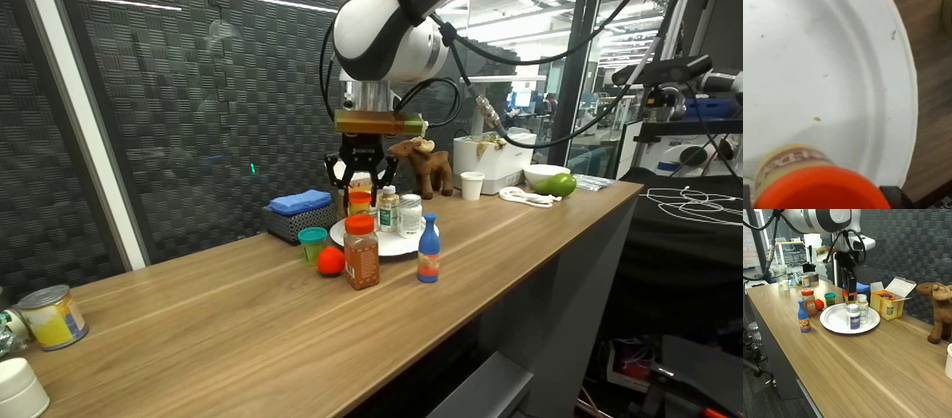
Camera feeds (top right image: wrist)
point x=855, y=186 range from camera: 14.8 cm
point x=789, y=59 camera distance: 22.1 cm
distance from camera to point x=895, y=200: 15.9 cm
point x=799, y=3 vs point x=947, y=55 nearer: point x=799, y=3
